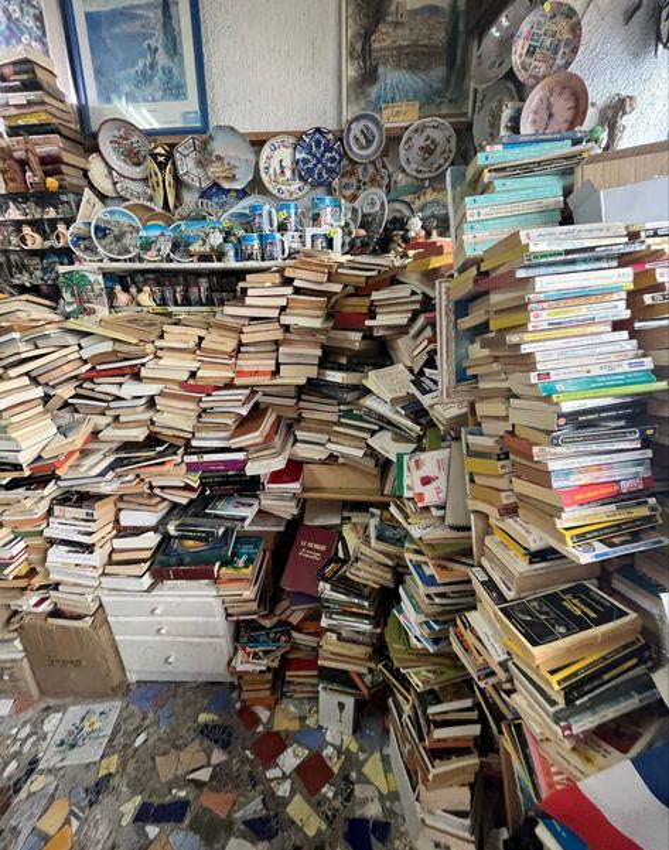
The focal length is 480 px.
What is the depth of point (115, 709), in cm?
148.6
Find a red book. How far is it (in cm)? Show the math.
Pixel: (309, 559)
Opposite edges: (293, 591), (321, 529)
Size in the image = sqrt((321 - 293)**2 + (591 - 529)**2) = 68 px
Actual size ~ 20.6 cm
Depth = focal length * actual size / size in the image = 480 * 20.6 / 68 = 145.4 cm
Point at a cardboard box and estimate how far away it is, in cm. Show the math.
Pixel: (74, 656)
Opposite edges: (19, 630), (126, 682)
Size in the image = sqrt((126 - 19)**2 + (682 - 630)**2) = 119 px
Actual size ~ 36.3 cm
Depth = focal length * actual size / size in the image = 480 * 36.3 / 119 = 146.4 cm
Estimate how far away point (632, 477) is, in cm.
82.4
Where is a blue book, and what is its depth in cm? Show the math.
Pixel: (594, 382)
Opposite edges: (539, 388), (654, 375)
Size in the image = sqrt((654 - 539)**2 + (388 - 375)**2) = 116 px
Actual size ~ 18.6 cm
Depth = focal length * actual size / size in the image = 480 * 18.6 / 116 = 77.0 cm
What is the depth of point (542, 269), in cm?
76.8
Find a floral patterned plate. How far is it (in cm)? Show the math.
Pixel: (125, 147)
Opposite edges: (106, 120), (144, 178)
Size in the image = sqrt((144 - 106)**2 + (178 - 120)**2) = 69 px
Actual size ~ 22.8 cm
Depth = focal length * actual size / size in the image = 480 * 22.8 / 69 = 158.6 cm
